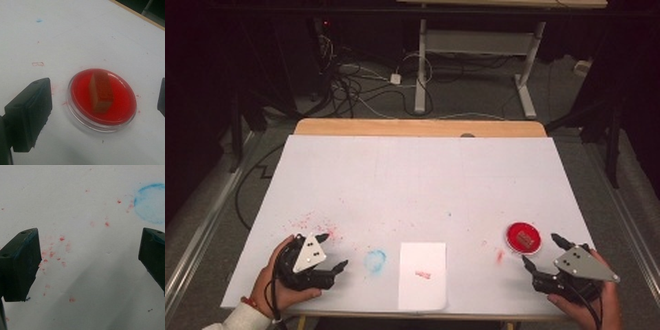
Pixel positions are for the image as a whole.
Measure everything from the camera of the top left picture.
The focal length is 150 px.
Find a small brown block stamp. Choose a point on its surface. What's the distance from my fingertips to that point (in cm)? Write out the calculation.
Where the fingertips would meet: pixel (104, 91), depth ≈ 11.2 cm
Small brown block stamp: pixel (101, 91), depth ≈ 13.7 cm
Forward = object depth - fingertip depth = 13.7 - 11.2 = 2.5 cm
Right of the fingertips ≈ -0.1 cm
Down from the fingertips ≈ 0.1 cm
Total distance = √(forward² + right² + down²) = √(2.5² + (-0.1)² + 0.1²) = 2.5 cm
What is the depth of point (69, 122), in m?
0.15
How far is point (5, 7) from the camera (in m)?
0.25
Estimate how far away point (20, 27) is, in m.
0.22
